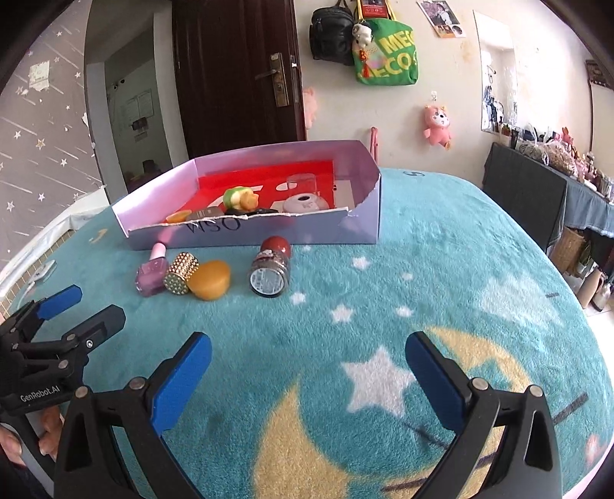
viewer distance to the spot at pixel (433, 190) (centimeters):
33.2
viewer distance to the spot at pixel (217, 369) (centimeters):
12.7
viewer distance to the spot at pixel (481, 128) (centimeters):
93.5
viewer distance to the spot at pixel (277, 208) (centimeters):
30.2
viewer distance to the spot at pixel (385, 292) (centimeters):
16.7
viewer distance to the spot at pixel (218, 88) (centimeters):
88.2
